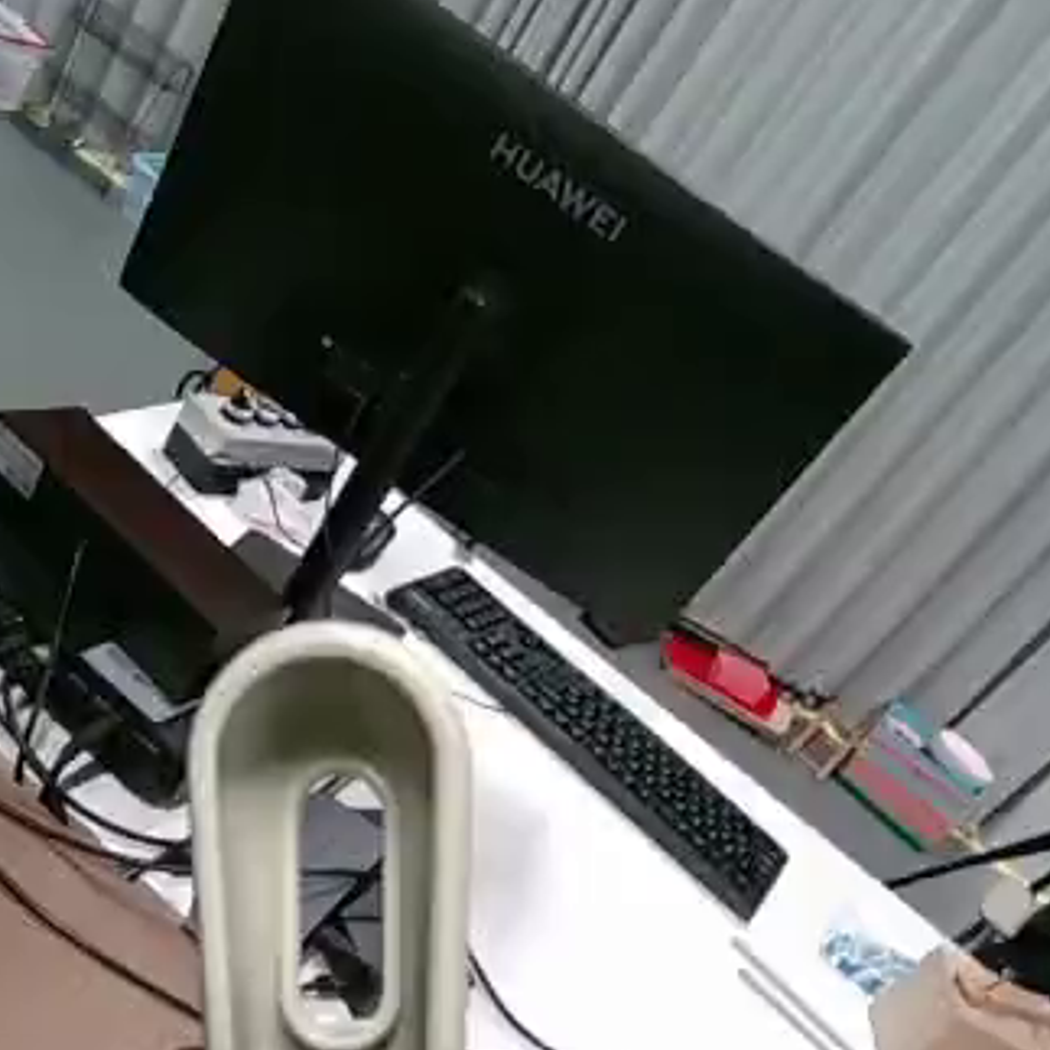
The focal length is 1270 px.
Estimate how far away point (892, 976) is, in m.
1.159
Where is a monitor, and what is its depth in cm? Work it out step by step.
Pixel: (388, 216)
Edge pixels: (195, 94), (768, 506)
Span in the image = √((768 − 195)² + (506 − 94)²) = 706 px
Actual span ≈ 51.9 cm
Depth = focal length × actual span ÷ span in the image = 1270 × 51.9 ÷ 706 = 93.4 cm
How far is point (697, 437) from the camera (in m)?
0.934
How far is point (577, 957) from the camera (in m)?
0.945
